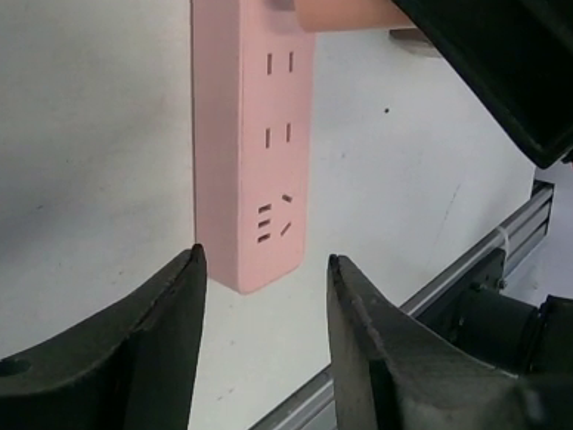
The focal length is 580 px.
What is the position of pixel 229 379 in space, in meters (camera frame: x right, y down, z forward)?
(-0.028, 0.081, 0.289)

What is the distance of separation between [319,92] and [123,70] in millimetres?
117

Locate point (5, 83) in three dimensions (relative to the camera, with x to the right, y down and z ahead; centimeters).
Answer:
(-8.1, -3.8, 16.5)

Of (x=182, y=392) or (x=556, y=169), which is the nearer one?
(x=182, y=392)

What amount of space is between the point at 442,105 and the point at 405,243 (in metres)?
0.10

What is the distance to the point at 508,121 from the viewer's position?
0.461 feet

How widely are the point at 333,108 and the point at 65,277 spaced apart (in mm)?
161

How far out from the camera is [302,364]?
1.119 feet

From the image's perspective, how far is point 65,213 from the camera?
7.56 inches

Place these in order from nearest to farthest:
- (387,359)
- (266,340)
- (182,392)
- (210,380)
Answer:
1. (387,359)
2. (182,392)
3. (210,380)
4. (266,340)

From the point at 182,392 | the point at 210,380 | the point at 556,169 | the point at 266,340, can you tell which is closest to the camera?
the point at 182,392

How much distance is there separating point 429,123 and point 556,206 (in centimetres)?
42.4

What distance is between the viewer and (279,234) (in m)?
0.24

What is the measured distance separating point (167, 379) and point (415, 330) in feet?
0.15

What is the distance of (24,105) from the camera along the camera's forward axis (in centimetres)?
17.1

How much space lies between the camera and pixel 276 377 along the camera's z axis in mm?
324

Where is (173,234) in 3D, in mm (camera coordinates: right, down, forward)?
(-45, 8, 233)

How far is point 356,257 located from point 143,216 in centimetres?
17.5

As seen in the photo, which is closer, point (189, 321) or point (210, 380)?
point (189, 321)

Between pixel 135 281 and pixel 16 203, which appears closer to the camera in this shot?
pixel 16 203

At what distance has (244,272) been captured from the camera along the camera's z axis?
23.2cm

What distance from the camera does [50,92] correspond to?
0.579 ft

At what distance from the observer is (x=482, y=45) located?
0.15 meters
